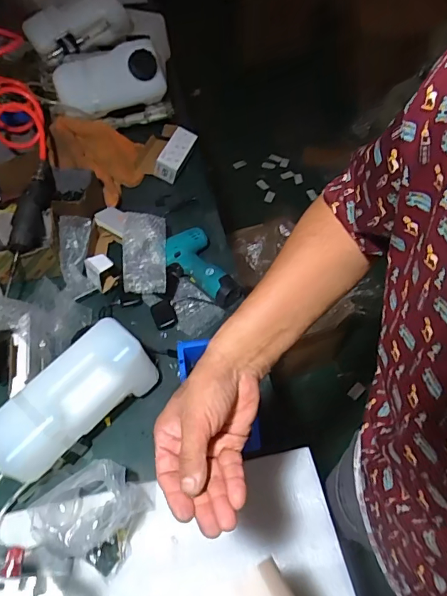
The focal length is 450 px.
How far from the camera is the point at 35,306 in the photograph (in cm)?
79.4

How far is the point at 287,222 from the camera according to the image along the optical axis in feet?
4.897

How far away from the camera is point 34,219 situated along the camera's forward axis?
86.3 centimetres

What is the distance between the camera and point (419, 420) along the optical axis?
0.298 metres

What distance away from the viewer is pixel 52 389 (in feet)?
2.176

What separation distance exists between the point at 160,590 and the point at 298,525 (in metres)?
0.214

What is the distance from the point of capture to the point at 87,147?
3.536 feet

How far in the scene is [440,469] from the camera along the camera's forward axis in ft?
0.954

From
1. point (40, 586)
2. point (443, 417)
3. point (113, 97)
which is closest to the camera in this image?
point (443, 417)

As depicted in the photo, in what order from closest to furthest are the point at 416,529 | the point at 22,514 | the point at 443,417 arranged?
the point at 443,417, the point at 416,529, the point at 22,514

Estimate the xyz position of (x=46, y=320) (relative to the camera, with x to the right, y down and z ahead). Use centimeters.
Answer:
(-32.1, 4.1, 81.5)

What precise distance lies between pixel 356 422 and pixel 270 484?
2.990 feet

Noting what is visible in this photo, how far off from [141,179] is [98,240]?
22.6 cm

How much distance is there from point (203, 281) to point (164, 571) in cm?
50.0

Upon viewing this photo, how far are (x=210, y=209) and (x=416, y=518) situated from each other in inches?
31.26

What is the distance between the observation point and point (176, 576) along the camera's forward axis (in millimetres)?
637

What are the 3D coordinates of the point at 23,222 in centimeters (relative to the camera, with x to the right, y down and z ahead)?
(-37.8, -14.3, 84.8)

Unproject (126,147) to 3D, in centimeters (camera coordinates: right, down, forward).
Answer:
(-24.8, -38.4, 114.7)

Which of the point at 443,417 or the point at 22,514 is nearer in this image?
the point at 443,417

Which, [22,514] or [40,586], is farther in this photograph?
[22,514]

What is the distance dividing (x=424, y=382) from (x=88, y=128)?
40.70 inches

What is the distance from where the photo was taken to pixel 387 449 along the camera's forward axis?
1.162 ft

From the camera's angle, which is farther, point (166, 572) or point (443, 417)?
point (166, 572)
